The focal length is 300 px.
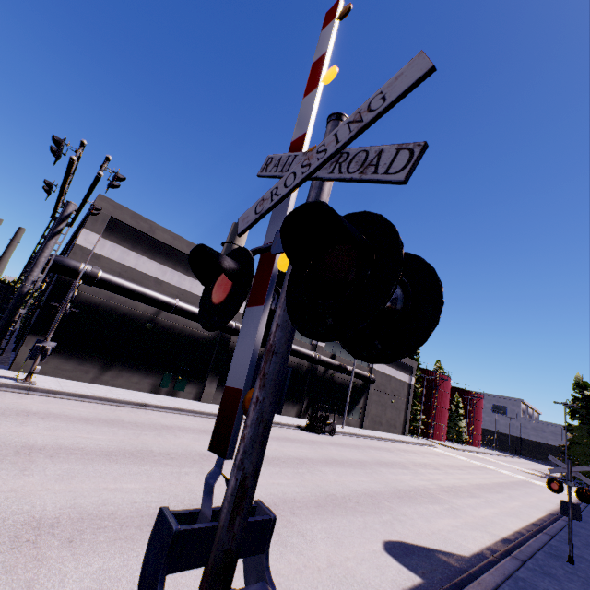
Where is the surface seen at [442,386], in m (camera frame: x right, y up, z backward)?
(28.82, -17.87, -57.47)

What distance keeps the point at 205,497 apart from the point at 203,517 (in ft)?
0.35

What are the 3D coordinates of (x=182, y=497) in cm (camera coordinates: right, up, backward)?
(-266, -481, -701)

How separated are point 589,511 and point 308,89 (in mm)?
29106

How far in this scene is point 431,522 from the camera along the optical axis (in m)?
9.83

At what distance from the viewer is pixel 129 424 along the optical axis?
1205cm

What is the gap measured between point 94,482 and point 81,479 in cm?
28

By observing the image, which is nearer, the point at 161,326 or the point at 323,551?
the point at 323,551

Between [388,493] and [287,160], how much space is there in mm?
13522

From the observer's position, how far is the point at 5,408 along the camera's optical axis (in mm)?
9984

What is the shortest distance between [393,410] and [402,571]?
37997 millimetres

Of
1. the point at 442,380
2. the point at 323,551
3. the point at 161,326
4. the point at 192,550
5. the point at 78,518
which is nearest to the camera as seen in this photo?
the point at 192,550

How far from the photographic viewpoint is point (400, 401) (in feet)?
140

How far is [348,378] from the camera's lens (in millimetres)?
34531

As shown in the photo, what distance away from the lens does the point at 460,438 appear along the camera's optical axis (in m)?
63.1

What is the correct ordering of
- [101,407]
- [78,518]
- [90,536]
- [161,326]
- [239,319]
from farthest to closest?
[239,319]
[161,326]
[101,407]
[78,518]
[90,536]

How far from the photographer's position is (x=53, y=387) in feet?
45.5

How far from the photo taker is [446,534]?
909 cm

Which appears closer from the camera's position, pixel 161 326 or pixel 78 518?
pixel 78 518

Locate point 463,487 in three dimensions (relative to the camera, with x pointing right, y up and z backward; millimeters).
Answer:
(9865, -11270, -17297)

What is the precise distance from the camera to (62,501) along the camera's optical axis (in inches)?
219

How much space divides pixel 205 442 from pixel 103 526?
756 cm

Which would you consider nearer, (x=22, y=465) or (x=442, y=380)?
(x=22, y=465)
